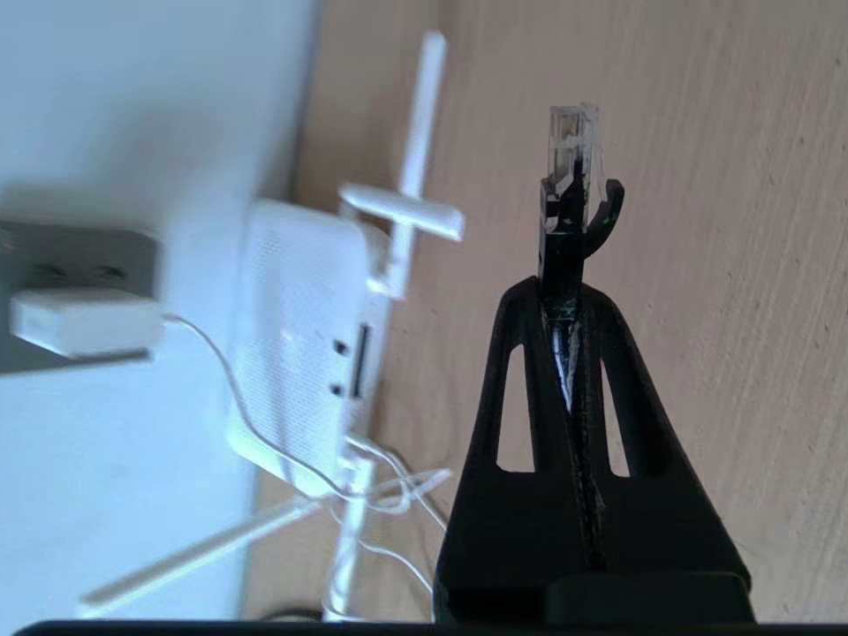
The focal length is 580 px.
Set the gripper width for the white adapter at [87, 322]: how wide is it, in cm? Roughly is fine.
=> Something like 4 centimetres.
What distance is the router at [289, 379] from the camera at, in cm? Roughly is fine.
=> 41 centimetres or so.
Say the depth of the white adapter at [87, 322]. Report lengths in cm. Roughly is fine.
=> It's about 31 centimetres away.
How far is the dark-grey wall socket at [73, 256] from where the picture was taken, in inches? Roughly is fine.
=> Roughly 13 inches from the viewpoint.
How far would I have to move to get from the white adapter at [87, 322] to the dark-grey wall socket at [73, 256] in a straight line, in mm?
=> Roughly 46 millimetres in a straight line.
